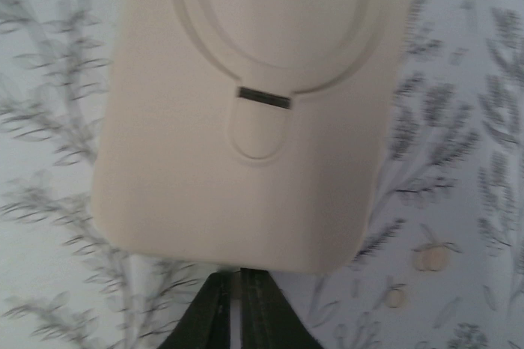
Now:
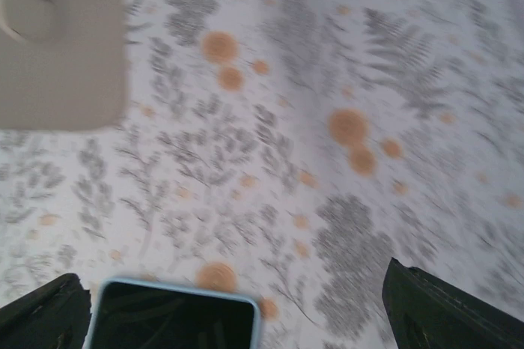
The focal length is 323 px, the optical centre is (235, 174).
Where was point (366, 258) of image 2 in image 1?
out of view
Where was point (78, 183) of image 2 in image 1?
out of view
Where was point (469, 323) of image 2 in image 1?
on the gripper
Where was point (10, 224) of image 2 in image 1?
out of view
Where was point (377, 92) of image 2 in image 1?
out of view
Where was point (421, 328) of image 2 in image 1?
on the gripper
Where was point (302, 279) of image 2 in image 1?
out of view
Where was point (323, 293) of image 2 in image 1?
out of view
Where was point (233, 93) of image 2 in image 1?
out of view
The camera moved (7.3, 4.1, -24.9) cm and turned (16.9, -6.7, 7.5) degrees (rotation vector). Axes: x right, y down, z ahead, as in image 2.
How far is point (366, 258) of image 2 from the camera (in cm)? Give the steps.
In image 1: out of view, so can't triangulate
Estimated depth ≈ 33.1 cm
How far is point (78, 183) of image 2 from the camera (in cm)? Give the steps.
In image 1: out of view, so can't triangulate
Estimated depth ≈ 32.6 cm
